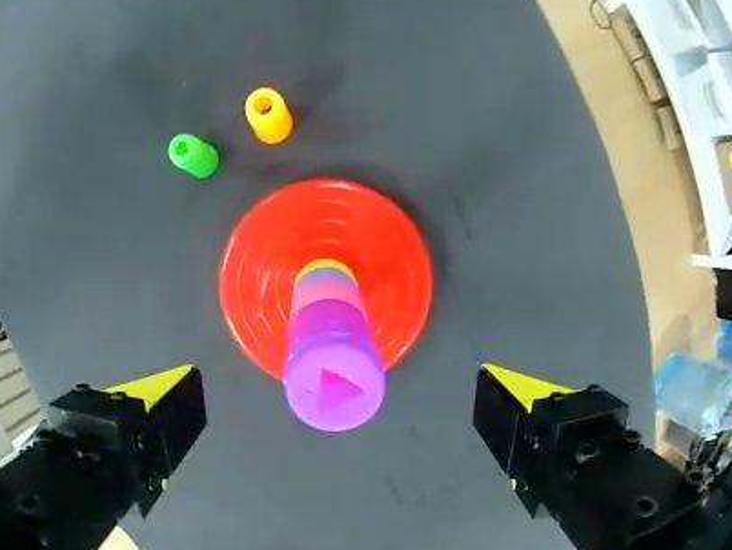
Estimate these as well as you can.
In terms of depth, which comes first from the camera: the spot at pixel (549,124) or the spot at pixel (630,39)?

The spot at pixel (549,124)

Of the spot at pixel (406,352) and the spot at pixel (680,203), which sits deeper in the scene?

The spot at pixel (680,203)

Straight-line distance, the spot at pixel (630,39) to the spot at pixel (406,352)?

Approx. 145.8 centimetres

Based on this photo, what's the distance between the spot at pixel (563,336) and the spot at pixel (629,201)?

Approx. 108.6 centimetres

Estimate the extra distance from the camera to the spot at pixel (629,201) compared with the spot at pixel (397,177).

Approx. 78.4 centimetres

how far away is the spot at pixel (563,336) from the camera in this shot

Approx. 34.0 centimetres

